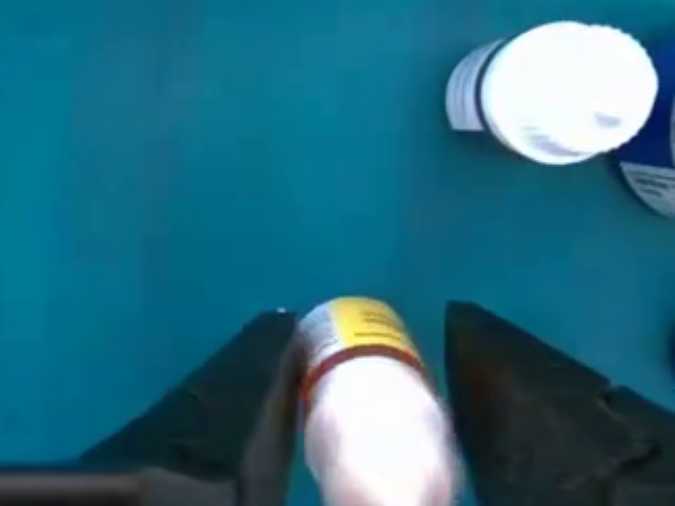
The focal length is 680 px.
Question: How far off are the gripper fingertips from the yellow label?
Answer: 0.5 inches

